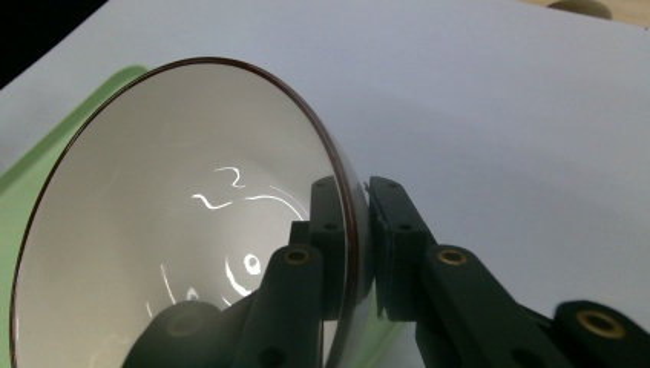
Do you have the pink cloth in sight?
no
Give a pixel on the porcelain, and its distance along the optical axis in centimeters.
x=356, y=253, 7.4 cm
